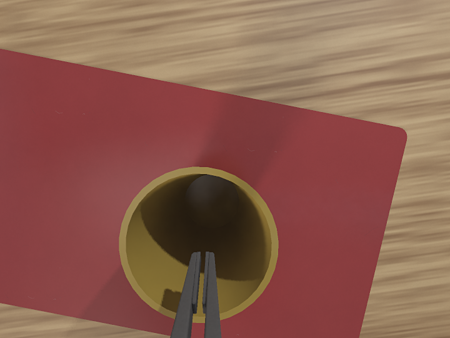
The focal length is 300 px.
Q: fingertip offset to point x=87, y=289 in gripper frame, in metres?

Should be 0.11 m left, 0.11 m down and 0.08 m forward.

Along the approach axis only, how far from the fingertips to the cup at x=195, y=227, in metres?

Something like 0.09 m.

is the gripper right of the cup at x=195, y=227
(yes/no)

Yes

How far does the TCP still need to travel forward to reach the level of point x=145, y=39, in metres?

0.16 m ahead.

Is 0.27 m more than the distance from the fingertips to point x=214, y=0? (yes/no)

Yes

Which way should you move, and how far in each direction, so you point directly at point x=145, y=39, in metres?

Slide 0.05 m left and 0.07 m up.

